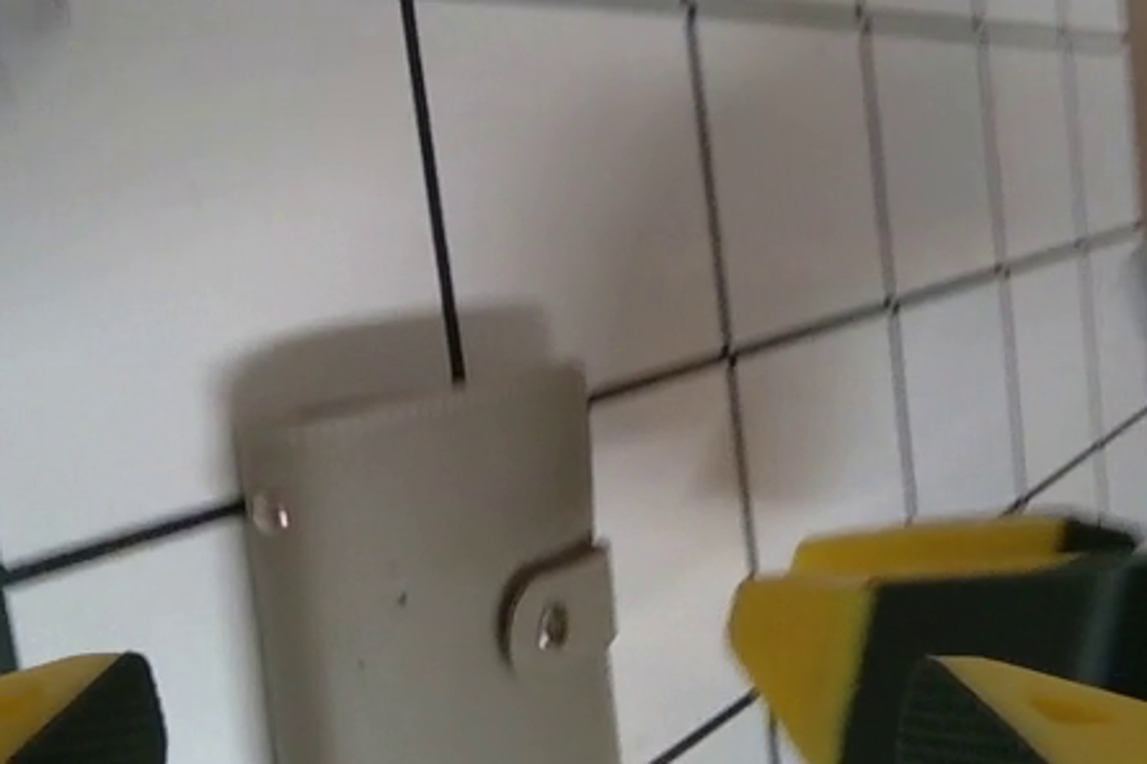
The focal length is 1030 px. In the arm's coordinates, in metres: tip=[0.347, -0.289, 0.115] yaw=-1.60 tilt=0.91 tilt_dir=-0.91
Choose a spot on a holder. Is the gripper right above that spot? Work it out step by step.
Holder: pixel (432, 649)
Where the gripper would land: (81, 567)
Error right in the picture ≈ 0.060 m
Error up in the picture ≈ -0.020 m
Picture right, in the arm's axes = (cos(yaw), sin(yaw)) = (cos(-1.60), sin(-1.60)) = (-0.029, -1.000)
Picture up, in the arm's axes = (-sin(yaw), cos(yaw)) = (1.000, -0.029)
Move = error right × picture right + error up × picture up = 0.060 × (-0.029, -1.000) + (-0.020) × (1.000, -0.029) = (-0.022, -0.059) m
Target = tip + move = (0.347, -0.289) + (-0.022, -0.059) = (0.325, -0.348) m
Distance to move = √((-0.022)² + (-0.059)²) = 0.063 m
Lined up (within 0.02 m)? 0.063 ≥ 0.02, so no
